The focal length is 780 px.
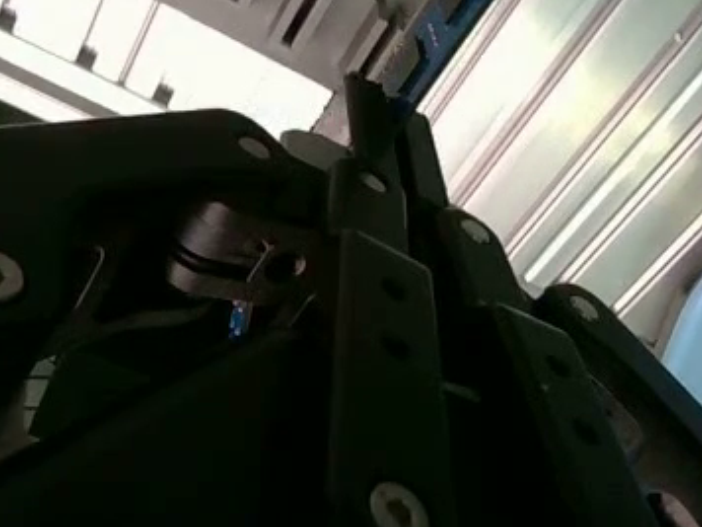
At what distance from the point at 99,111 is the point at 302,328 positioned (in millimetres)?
320

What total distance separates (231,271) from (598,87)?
1.005 ft

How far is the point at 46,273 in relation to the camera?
0.07 metres

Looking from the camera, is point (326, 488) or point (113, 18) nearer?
point (326, 488)

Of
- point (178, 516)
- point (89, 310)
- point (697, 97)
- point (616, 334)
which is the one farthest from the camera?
point (697, 97)

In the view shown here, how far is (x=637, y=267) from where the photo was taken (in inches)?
17.13

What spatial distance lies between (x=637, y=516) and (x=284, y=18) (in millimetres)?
277

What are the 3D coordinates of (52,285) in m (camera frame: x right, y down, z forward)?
(-0.029, 0.002, 0.074)

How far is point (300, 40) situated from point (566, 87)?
0.434ft

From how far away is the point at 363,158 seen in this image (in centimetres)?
12.6

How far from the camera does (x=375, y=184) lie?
4.74 inches

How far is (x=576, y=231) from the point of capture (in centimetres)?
42.2

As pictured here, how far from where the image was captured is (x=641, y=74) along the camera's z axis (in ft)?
1.20

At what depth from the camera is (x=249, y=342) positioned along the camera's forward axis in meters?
0.09

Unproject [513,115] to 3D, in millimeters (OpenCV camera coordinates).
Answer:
(79, -73, 380)

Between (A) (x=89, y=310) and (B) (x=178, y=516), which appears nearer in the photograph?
(B) (x=178, y=516)

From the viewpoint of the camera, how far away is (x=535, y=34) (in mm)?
354

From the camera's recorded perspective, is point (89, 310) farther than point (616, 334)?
No

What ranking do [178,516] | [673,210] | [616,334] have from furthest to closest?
[673,210]
[616,334]
[178,516]

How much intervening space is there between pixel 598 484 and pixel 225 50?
12.38 inches

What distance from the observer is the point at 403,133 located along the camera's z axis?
146 millimetres

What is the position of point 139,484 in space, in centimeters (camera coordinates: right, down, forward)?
(-1.8, 1.8, 6.6)

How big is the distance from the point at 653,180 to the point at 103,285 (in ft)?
1.18
